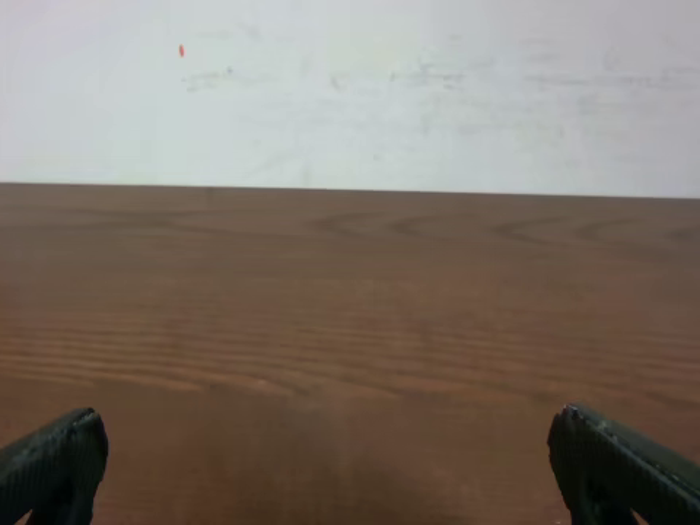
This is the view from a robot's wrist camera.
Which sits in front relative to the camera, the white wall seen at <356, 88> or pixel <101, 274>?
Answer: pixel <101, 274>
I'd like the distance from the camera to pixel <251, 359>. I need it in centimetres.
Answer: 34.6
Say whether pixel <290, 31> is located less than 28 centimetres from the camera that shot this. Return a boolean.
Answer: False
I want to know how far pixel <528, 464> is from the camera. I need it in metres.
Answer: 0.279
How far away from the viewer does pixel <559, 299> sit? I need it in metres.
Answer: 0.421
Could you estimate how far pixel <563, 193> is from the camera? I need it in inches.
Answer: 24.4
